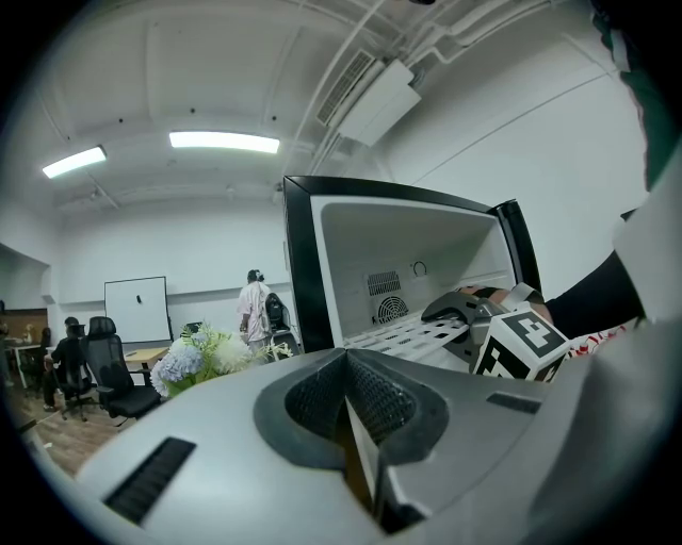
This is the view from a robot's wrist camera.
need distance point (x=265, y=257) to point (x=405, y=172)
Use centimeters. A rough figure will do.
248 cm

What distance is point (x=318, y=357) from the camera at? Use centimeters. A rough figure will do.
9 cm

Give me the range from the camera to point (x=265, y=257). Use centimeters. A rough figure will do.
263 cm

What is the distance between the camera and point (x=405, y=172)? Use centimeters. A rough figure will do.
169 cm

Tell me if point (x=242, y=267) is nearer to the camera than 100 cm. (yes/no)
no

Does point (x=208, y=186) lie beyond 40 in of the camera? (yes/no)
yes

